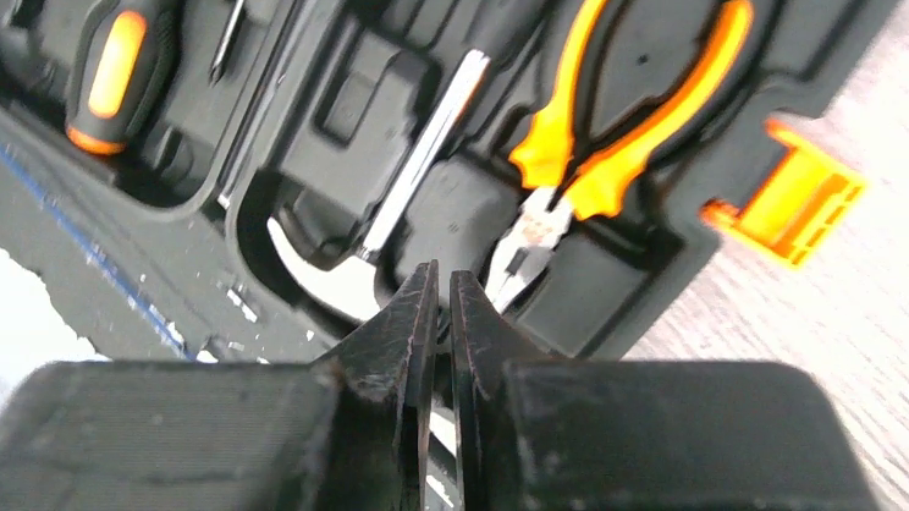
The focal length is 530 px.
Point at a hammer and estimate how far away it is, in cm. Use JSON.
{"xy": [501, 15], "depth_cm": 16.3}
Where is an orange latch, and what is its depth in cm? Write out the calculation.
Location: (804, 199)
Endpoints: (749, 246), (819, 150)
Size in pixels = √((819 - 749)² + (246 - 150)²) = 119 px
Real size ≈ 3.5 cm
Distance = focal length × real size / size in pixels = 530 × 3.5 / 119 = 15.6 cm
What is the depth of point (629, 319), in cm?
17.0
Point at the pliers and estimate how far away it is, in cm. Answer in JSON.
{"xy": [577, 181], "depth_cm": 17.0}
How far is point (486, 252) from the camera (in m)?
0.184
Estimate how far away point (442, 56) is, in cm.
19.2
